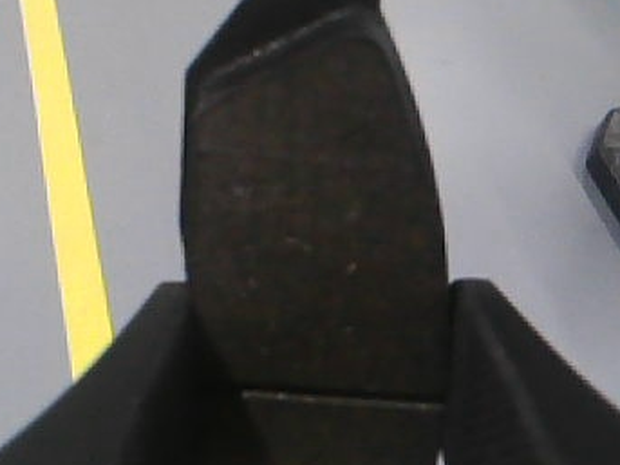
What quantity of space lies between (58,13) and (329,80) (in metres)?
1.469

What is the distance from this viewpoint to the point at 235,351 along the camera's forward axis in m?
0.122

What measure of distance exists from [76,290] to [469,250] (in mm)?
580

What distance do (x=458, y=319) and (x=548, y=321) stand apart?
1266 millimetres

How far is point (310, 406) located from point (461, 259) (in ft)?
4.145

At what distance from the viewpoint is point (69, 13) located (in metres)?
1.478

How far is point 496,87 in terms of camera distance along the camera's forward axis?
1587mm

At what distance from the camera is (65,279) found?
1222 mm

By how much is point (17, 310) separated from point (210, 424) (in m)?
1.122

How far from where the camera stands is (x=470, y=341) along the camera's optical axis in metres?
0.113

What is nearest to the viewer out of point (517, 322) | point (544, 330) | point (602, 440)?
point (602, 440)

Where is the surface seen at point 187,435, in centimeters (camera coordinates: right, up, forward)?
(-1.6, -2.5, 11.7)

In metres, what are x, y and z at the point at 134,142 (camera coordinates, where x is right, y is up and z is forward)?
(-0.269, 0.138, 1.362)

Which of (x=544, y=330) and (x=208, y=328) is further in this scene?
(x=544, y=330)

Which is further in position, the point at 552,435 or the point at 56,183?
the point at 56,183

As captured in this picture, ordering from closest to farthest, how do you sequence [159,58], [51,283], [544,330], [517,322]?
[517,322]
[51,283]
[544,330]
[159,58]

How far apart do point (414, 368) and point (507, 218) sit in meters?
1.342

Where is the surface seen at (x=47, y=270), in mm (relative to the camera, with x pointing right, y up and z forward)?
(-352, -49, 1221)

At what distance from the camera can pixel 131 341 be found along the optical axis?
0.111 metres

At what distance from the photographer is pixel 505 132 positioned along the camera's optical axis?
1.528 metres

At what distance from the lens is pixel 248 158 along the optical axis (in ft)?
0.383

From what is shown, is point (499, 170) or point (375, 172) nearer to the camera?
point (375, 172)

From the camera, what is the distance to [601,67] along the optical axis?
5.475ft
